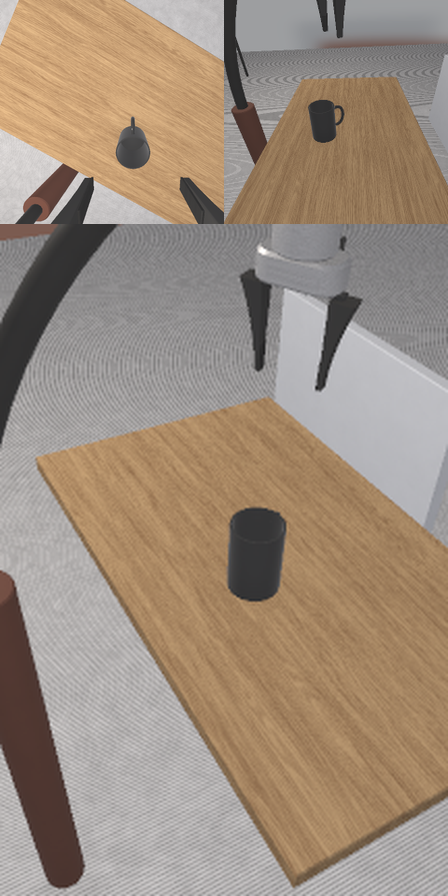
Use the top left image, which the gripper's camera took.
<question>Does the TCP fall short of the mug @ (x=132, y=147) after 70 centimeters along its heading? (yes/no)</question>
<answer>no</answer>
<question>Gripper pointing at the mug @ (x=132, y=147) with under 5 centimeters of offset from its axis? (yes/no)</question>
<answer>no</answer>
